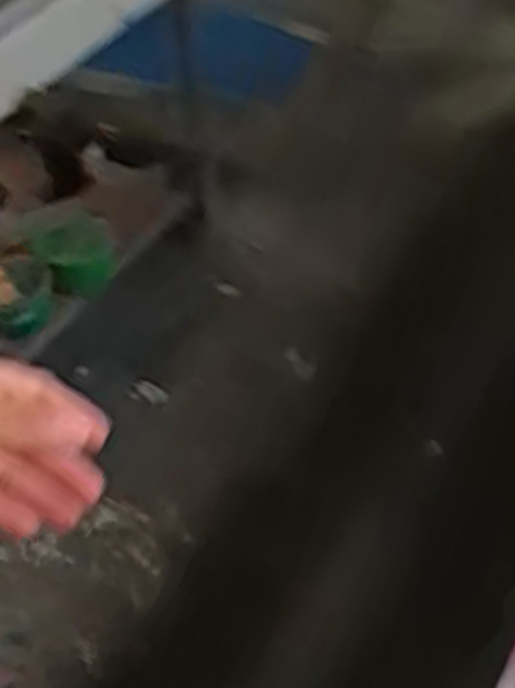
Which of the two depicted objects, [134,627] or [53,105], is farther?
[53,105]

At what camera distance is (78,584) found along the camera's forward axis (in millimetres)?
1700

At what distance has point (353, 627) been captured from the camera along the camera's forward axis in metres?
1.77

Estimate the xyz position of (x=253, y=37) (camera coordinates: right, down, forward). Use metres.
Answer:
(-0.007, -0.561, 1.977)

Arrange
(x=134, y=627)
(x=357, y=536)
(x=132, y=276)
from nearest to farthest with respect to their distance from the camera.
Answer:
(x=134, y=627) → (x=357, y=536) → (x=132, y=276)

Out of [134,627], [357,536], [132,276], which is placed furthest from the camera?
[132,276]

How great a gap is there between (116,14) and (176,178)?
0.98 m

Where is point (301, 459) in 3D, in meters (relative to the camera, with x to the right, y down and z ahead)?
(0.078, 0.203, 1.960)

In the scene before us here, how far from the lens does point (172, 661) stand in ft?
5.43

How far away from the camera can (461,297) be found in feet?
6.79

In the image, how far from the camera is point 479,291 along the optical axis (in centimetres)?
205.0

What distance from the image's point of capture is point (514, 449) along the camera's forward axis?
195.6 centimetres

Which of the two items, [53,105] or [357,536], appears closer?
[357,536]

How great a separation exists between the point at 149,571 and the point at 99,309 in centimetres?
54.8

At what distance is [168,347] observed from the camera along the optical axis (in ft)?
6.74

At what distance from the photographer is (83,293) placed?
1.88 m

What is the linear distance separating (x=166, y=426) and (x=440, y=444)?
485 mm

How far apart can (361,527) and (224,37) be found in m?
0.89

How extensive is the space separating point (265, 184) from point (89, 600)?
89.6cm

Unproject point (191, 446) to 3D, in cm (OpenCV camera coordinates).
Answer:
(-11.6, 17.8, 193.7)

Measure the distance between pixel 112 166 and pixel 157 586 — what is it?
0.88 metres

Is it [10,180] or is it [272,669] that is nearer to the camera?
[272,669]

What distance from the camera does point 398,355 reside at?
6.758ft
